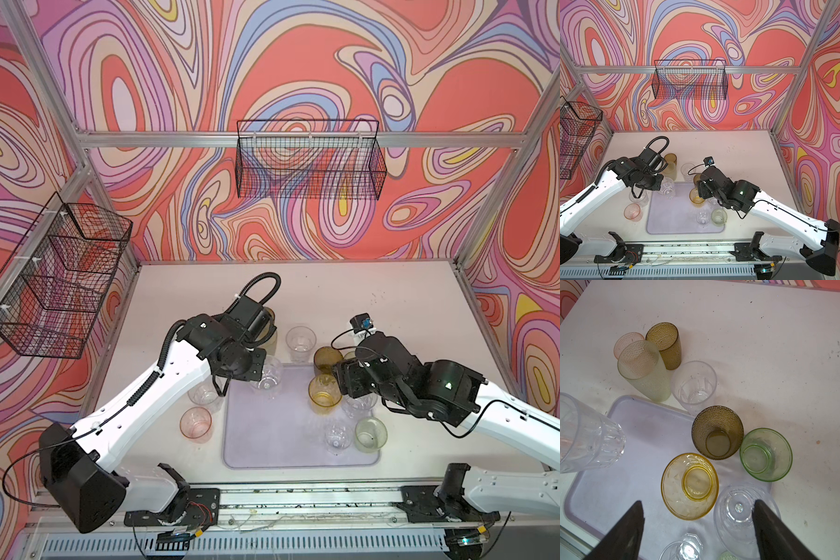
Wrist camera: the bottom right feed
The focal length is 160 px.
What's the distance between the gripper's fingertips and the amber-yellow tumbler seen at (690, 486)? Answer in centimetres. 22.2 centimetres.
